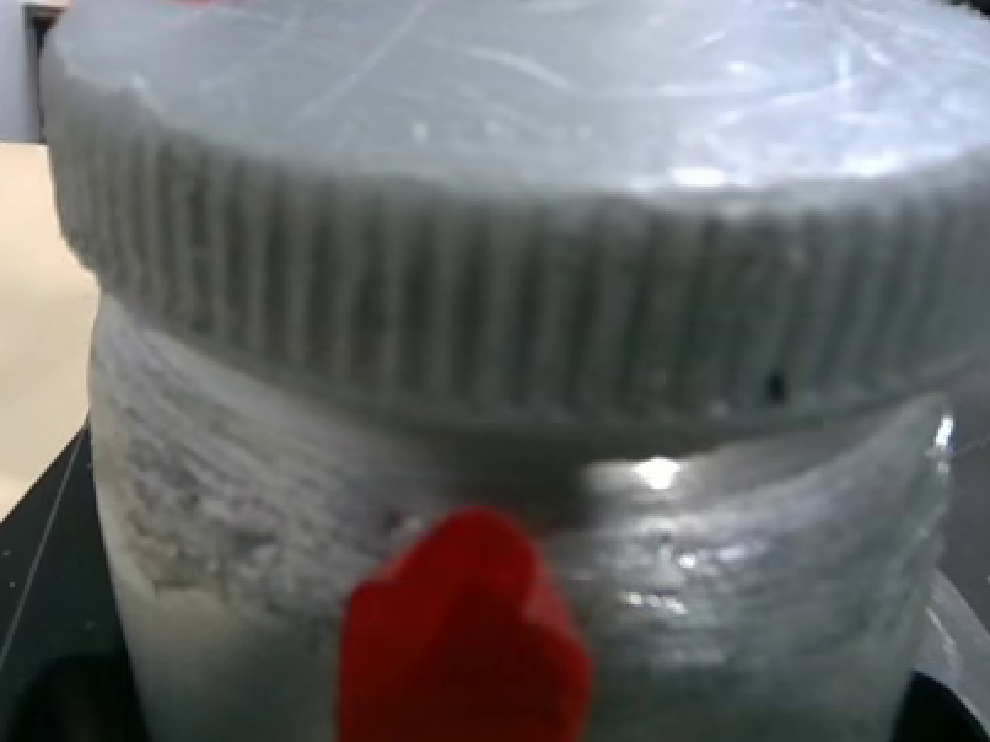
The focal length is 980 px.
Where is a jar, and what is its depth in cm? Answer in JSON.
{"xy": [615, 244], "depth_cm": 5.1}
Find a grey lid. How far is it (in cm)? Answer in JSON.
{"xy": [495, 180], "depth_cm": 5.1}
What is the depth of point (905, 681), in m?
0.062
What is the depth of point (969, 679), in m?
0.061
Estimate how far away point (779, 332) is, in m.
0.053
